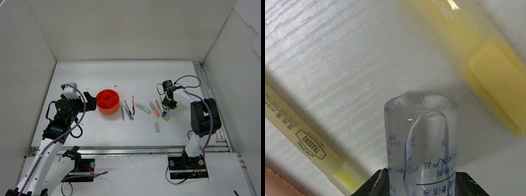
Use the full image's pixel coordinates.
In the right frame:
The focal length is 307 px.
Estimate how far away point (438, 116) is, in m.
0.121
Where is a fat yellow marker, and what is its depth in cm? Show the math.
Position in the image: (463, 37)
Endpoints: (439, 46), (481, 9)
Apparent size = sqrt((481 - 439)**2 + (46 - 9)**2) = 56 px
Physical size ~ 2.2 cm
Distance from the camera = focal length * physical size / apparent size = 307 * 2.2 / 56 = 12.1 cm
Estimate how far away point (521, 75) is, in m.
0.126
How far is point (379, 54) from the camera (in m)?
0.136
